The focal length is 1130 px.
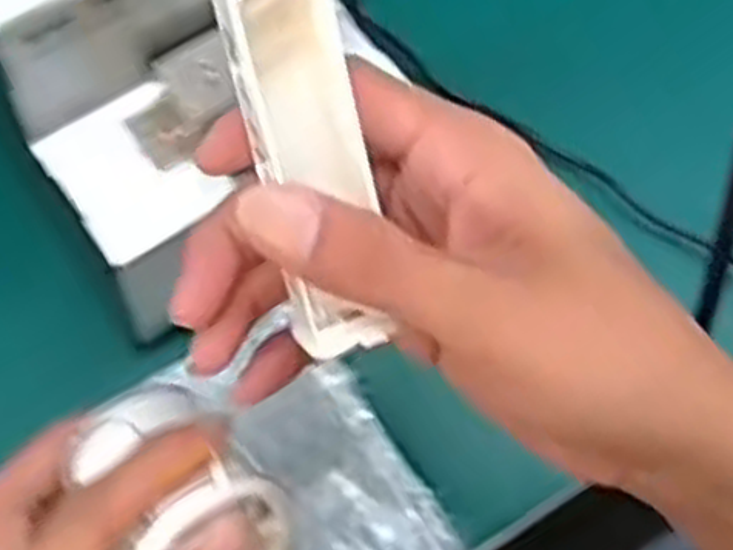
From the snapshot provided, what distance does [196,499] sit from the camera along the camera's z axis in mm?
333

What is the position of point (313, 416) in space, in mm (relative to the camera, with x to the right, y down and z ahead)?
(-20, 53, 424)

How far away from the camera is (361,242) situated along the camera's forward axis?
0.275 meters

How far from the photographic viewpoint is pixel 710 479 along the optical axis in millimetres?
300

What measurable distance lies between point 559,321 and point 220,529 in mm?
122

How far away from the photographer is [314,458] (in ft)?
1.372

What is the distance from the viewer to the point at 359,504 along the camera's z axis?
16.22 inches

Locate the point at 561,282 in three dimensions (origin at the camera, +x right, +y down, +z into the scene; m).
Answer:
(0.047, 0.002, 0.277)

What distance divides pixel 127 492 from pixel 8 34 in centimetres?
13.8

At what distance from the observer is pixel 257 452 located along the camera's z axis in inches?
16.42

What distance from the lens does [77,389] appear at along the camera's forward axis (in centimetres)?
52.8

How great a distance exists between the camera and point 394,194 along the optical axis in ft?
1.022

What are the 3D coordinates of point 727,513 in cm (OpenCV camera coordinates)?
(9.6, 6.3, 30.9)

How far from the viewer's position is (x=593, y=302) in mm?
279
